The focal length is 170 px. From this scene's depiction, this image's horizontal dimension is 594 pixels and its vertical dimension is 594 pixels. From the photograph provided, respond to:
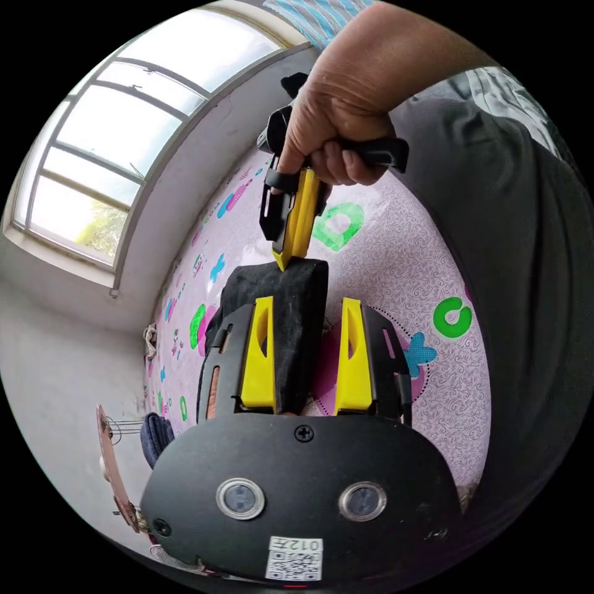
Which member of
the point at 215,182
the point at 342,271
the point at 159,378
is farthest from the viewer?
the point at 215,182

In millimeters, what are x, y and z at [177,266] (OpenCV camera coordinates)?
(-702, -204, 850)

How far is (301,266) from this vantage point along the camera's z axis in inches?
6.82

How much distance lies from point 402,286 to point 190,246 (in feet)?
3.02

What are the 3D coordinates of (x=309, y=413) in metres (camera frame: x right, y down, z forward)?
(0.011, 0.123, 0.169)

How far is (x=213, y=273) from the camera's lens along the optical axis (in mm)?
438

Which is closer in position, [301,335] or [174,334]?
[301,335]

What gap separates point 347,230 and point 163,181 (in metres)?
1.05

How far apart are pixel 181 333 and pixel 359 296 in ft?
1.87

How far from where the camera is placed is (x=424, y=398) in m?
0.11

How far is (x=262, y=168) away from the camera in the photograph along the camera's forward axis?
0.48 meters

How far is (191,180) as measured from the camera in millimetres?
711

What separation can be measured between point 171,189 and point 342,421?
1.16 metres

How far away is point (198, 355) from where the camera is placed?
0.37 metres

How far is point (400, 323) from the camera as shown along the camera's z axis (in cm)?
14.4

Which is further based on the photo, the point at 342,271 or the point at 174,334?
the point at 174,334

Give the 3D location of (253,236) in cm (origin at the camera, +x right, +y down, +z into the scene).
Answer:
(-9.7, -13.9, 35.0)

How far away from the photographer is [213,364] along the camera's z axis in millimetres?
74

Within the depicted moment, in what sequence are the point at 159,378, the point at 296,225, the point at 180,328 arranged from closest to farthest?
the point at 296,225 → the point at 180,328 → the point at 159,378

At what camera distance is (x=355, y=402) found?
0.06 metres

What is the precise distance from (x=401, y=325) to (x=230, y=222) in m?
0.52

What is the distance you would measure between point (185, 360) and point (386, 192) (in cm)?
59.5

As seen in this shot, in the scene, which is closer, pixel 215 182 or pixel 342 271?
pixel 342 271
